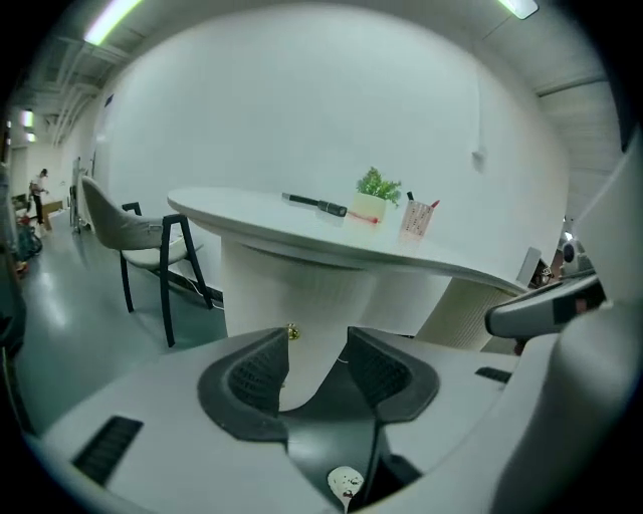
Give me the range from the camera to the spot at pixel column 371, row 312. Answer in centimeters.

It's about 89.2 cm away.

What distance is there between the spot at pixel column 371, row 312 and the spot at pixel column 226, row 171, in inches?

The distance is about 46.2 in.

